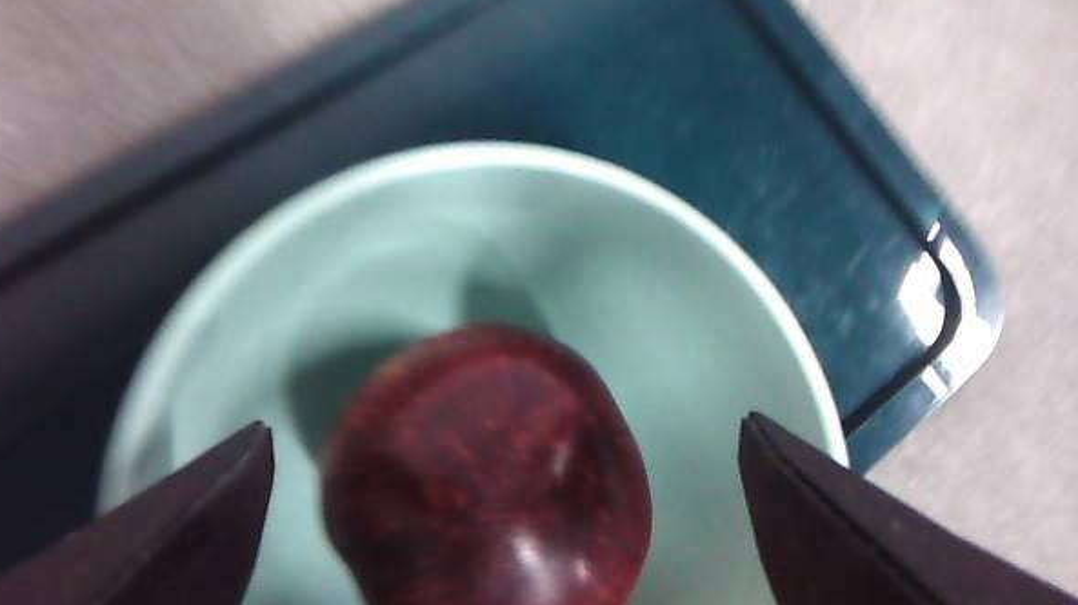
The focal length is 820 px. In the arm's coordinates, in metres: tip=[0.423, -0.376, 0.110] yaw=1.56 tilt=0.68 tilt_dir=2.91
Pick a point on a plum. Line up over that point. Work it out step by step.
Plum: pixel (491, 493)
Going straight down, the gripper lands at: (502, 446)
Gap right in the image ≈ -0.002 m
Gap up in the image ≈ -0.007 m
Image right, in the arm's axes = (cos(yaw), sin(yaw)) = (cos(1.56), sin(1.56)) = (0.011, 1.000)
Image up, in the arm's axes = (-sin(yaw), cos(yaw)) = (-1.000, 0.011)
Move = gap right · image right + gap up · image up = -0.002 · (0.011, 1.000) + (-0.007) · (-1.000, 0.011) = (0.007, -0.002) m
Target = tip + move = (0.423, -0.376) + (0.007, -0.002) = (0.430, -0.378) m
Length of the move = √(0.007² + (-0.002)²) = 0.007 m
Lined up before the move (within 0.02 m)? 0.007 < 0.02, so yes
